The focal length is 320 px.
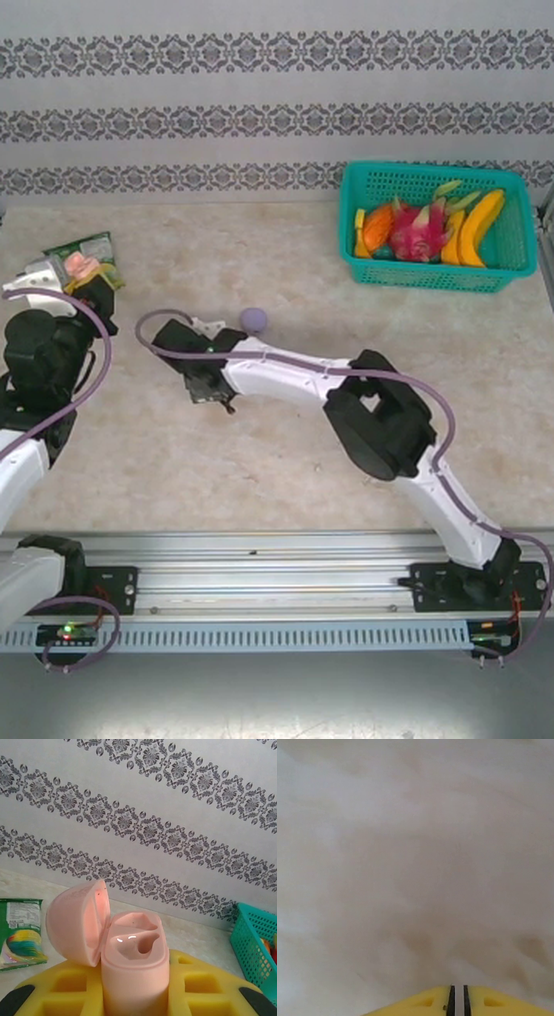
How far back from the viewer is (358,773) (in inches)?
4.17

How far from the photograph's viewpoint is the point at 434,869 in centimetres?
10.3

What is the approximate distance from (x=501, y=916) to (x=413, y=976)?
0.112ft

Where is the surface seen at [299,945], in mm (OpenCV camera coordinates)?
(-36, 22, 106)

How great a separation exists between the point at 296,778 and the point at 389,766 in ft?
0.10

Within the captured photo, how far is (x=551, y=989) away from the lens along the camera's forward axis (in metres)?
0.10

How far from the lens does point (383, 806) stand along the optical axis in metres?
0.10

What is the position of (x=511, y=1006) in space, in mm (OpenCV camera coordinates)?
(23, 31, 73)

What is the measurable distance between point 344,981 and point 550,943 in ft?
0.22

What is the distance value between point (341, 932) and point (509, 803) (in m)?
0.07

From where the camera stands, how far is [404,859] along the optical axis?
0.340ft

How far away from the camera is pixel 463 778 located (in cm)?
10.3

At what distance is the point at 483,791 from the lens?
4.02 inches

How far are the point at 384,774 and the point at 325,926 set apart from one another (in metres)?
0.05

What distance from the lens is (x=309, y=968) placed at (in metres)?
0.10

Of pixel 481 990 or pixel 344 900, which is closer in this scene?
pixel 481 990

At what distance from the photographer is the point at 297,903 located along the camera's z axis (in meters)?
0.11

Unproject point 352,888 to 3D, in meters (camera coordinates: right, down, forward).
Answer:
(-0.020, 0.004, 0.105)

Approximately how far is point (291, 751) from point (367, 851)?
0.04 metres

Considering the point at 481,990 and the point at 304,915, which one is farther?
the point at 304,915

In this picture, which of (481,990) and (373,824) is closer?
(481,990)
